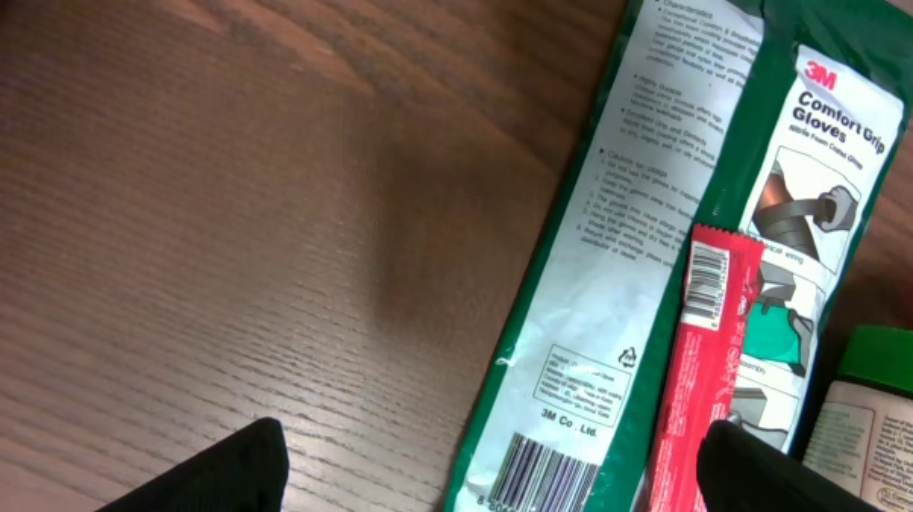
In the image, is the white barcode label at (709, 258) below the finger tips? Nope
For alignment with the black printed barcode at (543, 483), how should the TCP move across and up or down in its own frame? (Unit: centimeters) 2.2 right, 8.5 down
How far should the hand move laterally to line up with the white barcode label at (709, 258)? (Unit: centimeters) 8.7 right
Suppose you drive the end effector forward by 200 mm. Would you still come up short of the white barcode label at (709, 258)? Nope
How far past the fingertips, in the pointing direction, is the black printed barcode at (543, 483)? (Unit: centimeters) 6.5
